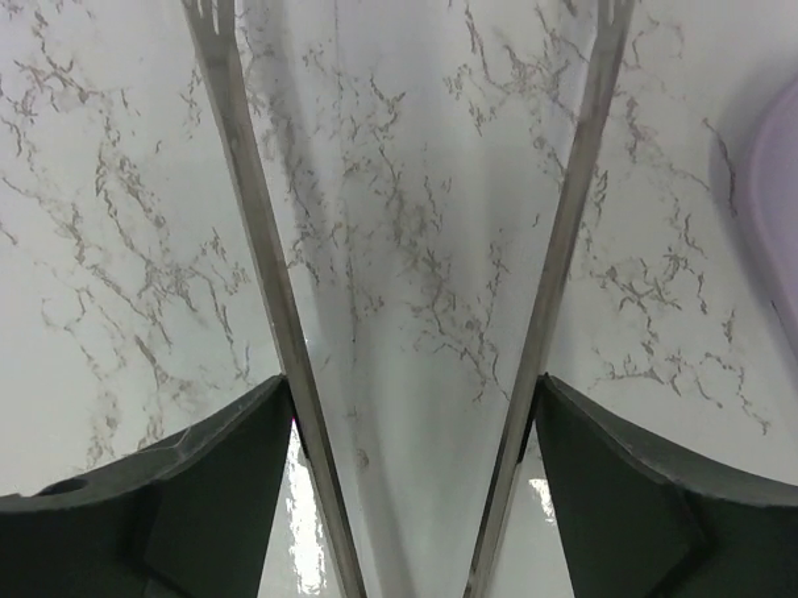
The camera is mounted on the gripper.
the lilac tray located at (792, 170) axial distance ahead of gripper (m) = 0.048
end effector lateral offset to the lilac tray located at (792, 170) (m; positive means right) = +0.112
